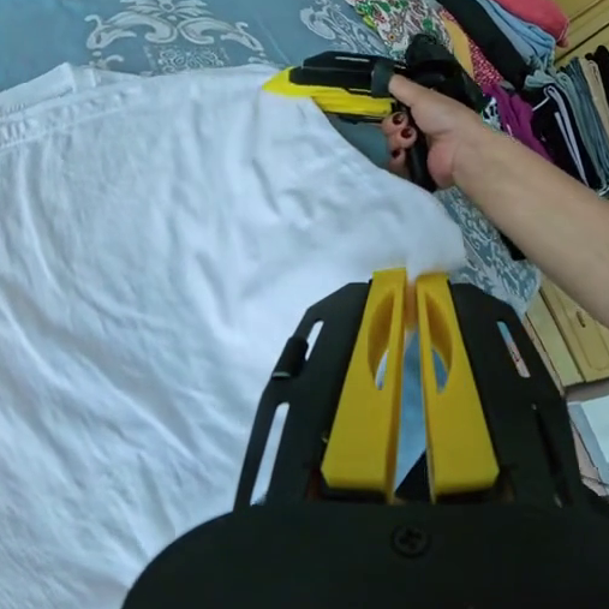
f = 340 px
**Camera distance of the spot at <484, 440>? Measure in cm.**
Approximately 6.2 cm

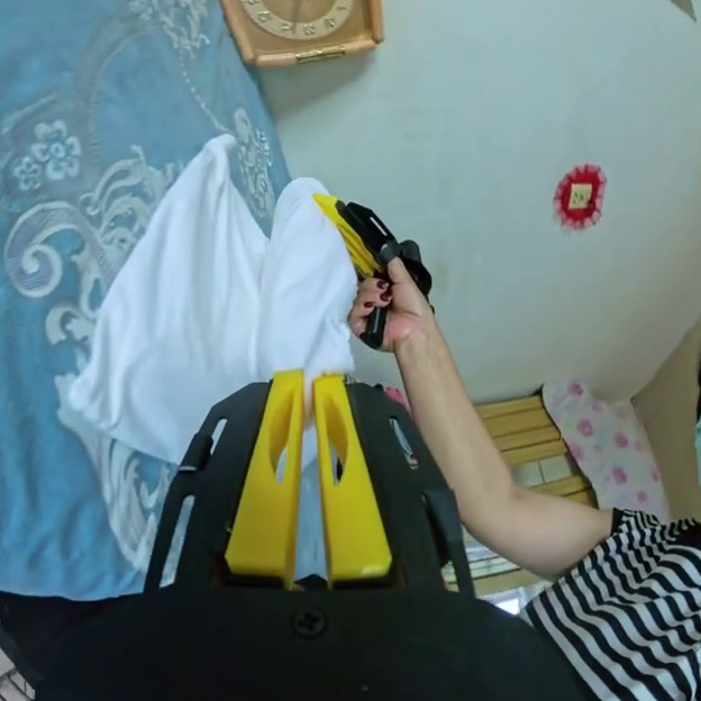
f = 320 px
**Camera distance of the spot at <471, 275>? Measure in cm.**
Approximately 151.7 cm

